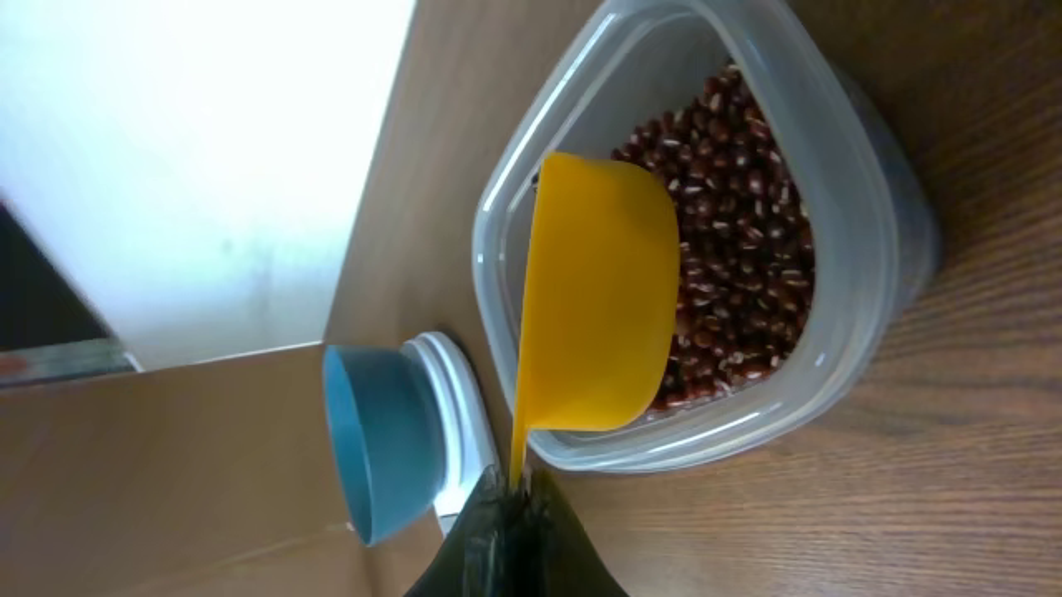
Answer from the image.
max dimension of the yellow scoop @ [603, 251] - 5.4 centimeters
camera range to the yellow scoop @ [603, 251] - 9.9 centimeters
